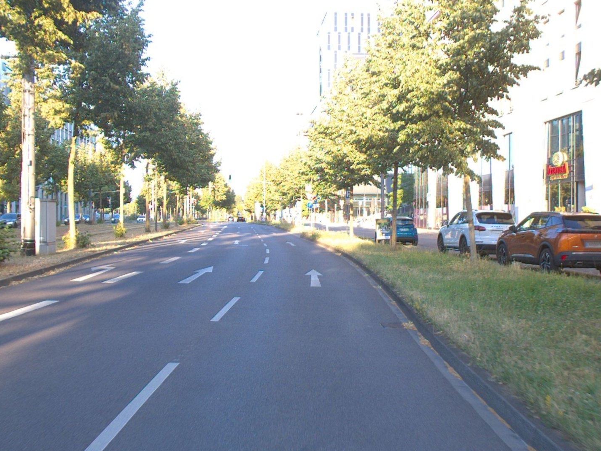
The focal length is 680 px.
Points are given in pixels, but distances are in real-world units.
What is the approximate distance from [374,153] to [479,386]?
731 inches

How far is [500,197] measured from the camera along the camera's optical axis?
4979 cm

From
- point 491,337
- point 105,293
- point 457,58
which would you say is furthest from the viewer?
point 457,58

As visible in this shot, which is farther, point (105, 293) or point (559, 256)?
point (559, 256)

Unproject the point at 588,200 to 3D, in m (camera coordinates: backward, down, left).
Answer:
(-37.04, -1.29, -15.64)

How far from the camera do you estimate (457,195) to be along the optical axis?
5957 centimetres

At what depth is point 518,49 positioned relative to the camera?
15.9 m

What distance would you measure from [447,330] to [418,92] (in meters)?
7.29

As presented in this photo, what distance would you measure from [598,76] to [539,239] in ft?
32.3

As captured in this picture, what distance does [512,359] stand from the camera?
6.46m

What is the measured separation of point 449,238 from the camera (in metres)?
25.7

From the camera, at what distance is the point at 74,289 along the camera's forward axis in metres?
13.5

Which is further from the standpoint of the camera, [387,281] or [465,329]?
[387,281]

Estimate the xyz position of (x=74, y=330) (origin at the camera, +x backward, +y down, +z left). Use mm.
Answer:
(-9076, 1341, 3020)

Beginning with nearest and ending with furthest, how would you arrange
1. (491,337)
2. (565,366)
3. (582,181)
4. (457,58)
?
(565,366), (491,337), (457,58), (582,181)

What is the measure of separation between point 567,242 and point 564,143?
1210 inches

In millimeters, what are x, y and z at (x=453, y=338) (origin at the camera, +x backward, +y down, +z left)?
(-8143, 1287, -1820)

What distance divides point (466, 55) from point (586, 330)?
337 inches

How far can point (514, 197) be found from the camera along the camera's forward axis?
46.9 meters

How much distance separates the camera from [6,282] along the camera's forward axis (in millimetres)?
13732

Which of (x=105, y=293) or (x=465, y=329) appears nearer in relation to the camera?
(x=465, y=329)

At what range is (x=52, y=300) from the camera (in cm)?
1171

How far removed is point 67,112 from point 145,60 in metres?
3.70
